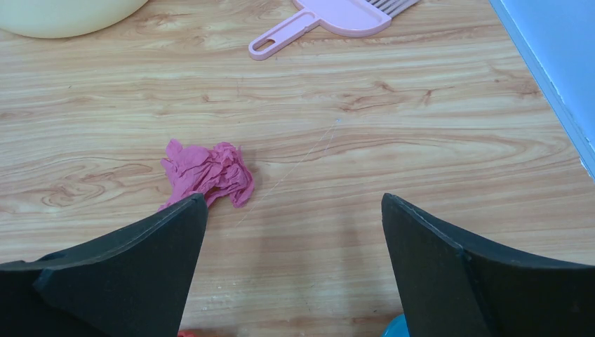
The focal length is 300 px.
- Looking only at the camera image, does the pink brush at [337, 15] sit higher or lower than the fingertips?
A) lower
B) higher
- B) higher
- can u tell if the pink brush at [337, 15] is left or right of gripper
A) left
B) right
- B) right
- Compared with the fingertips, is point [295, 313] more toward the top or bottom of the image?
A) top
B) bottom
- B) bottom
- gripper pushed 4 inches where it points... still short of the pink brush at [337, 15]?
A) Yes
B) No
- A) Yes
